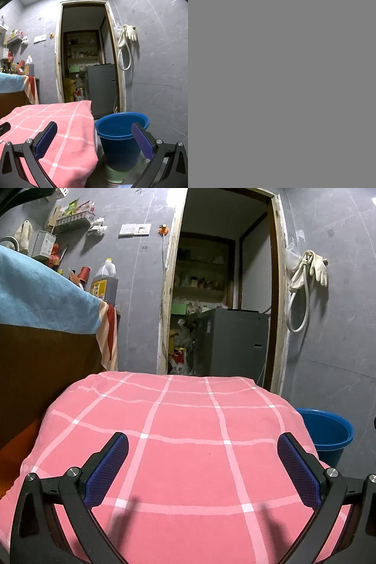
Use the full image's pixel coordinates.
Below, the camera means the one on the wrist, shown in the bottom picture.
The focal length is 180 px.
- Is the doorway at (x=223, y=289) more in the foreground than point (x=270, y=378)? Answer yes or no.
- no
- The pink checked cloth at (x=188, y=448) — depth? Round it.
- The depth is 20 cm.
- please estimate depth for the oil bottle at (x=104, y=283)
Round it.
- It's about 61 cm away.
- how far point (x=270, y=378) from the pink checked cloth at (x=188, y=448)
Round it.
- 103 cm or so.
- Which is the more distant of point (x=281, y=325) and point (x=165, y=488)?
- Point (x=281, y=325), by depth.
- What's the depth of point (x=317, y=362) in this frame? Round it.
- Point (x=317, y=362) sits about 81 cm away.
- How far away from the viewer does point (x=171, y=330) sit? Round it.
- 181 cm.
